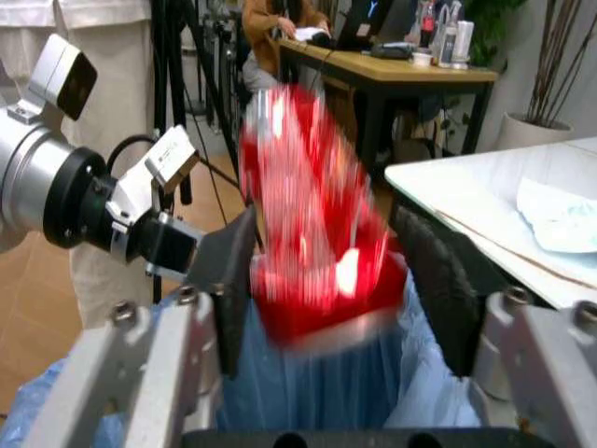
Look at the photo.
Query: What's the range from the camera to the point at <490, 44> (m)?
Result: 2.32 m.
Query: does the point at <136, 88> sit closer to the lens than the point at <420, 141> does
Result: Yes.
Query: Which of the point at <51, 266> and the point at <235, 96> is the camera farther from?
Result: The point at <235, 96>.
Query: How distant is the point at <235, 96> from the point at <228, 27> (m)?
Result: 0.51 m.
